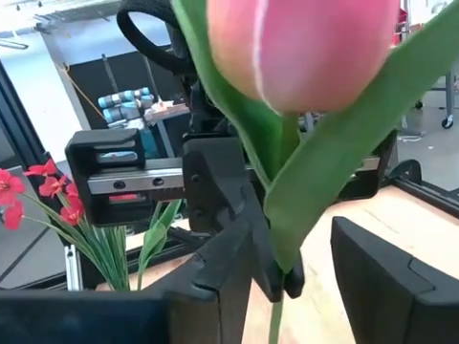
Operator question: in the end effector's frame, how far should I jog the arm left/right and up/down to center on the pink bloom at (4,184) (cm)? Left by 25.3cm, then down by 5.5cm
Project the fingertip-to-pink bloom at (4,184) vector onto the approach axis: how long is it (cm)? Approximately 16.7cm
